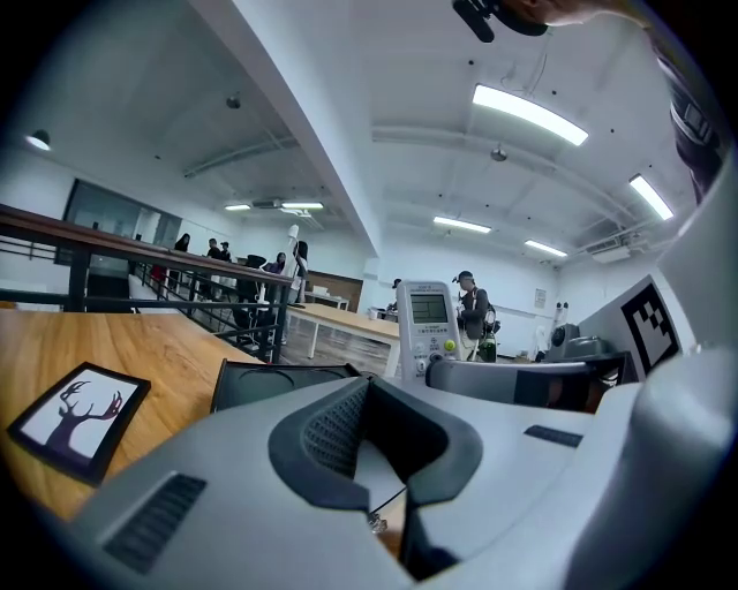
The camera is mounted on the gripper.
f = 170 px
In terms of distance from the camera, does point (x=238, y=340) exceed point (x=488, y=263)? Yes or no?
no
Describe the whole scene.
A gripper with black jaws reaches over a wooden table holding a black-framed picture of a deer's head, a dark tray-like object and a white remote control with a screen. Behind it is a bright room with white walls, long ceiling lights, a dark railing and more tables. Several people stand in the background, and part of a person is visible at the upper right.
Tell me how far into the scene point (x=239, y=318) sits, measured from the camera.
1.76 m
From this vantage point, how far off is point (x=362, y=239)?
3.90 m
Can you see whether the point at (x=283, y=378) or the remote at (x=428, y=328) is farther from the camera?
the point at (x=283, y=378)
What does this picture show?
It is a wide-angle view over a grey and black gripper at a wooden table, with a framed deer picture, a white remote control and people in a large white room beyond.
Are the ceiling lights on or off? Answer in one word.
On
